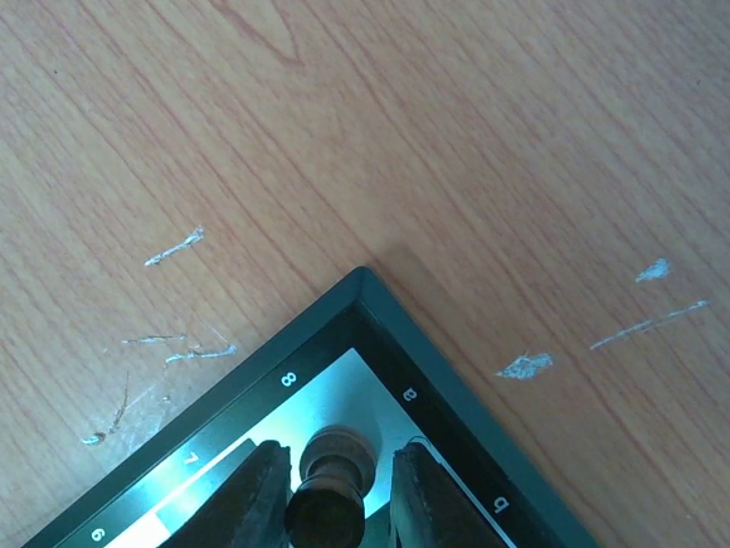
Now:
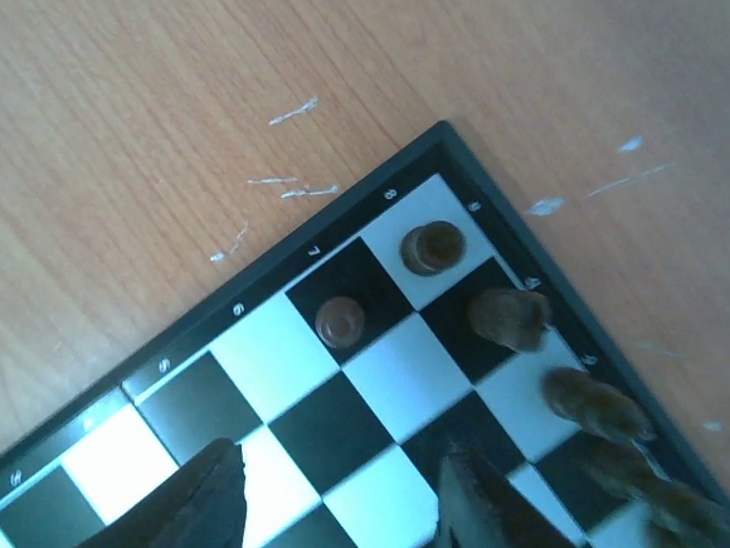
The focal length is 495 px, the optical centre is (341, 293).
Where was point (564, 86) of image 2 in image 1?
[548, 190]
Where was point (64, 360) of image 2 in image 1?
out of view
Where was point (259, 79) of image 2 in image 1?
[129, 206]
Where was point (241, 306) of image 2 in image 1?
[101, 531]
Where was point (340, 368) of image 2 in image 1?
out of view
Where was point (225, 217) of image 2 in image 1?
[98, 388]
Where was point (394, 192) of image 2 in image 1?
[293, 376]
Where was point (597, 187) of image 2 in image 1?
[603, 335]
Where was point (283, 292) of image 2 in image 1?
[153, 514]
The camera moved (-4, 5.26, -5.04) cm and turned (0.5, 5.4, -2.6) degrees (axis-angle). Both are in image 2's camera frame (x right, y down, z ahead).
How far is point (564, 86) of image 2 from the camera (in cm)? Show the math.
Match in image 1: (548, 190)
Lens distortion: small
Without the rotation = (548, 190) rotated by (-0.5, -5.4, 2.6) degrees = (499, 206)
Disparity in y = 206 − 86 = 120 px
Pixels from centre = 206 − 293 = -87 px
Depth = (focal length × move down − pixels from centre × move ahead) / disparity = (495 × 5.26 − (-87) × (-5.04)) / 120 = (2603.7 − 438.48) / 120 = 2165.22 / 120 = 18.0 cm
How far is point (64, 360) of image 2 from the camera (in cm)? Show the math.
Match in image 1: out of view, so can't triangulate
Depth ≈ 18.3 cm
